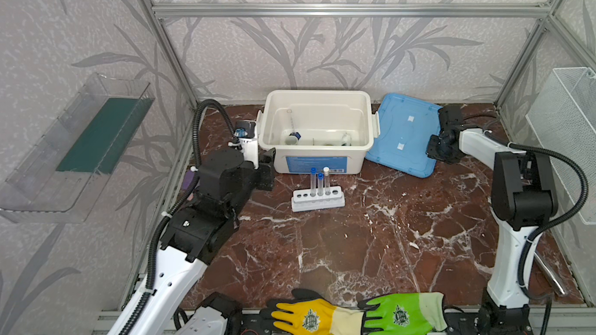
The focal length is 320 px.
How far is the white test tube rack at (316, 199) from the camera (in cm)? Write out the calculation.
Edge pixels: (290, 201), (343, 197)
Real size ≈ 15.9 cm
Size in the image = √((343 − 290)² + (201 − 197)²) = 53 px
Depth = focal length × real size / size in the image = 320 × 15.9 / 53 = 96.0 cm
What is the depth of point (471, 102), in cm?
126.9
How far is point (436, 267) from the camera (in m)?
0.86
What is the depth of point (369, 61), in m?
1.15
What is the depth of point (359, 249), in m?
0.89
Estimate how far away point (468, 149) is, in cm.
75.6
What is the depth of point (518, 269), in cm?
61.8
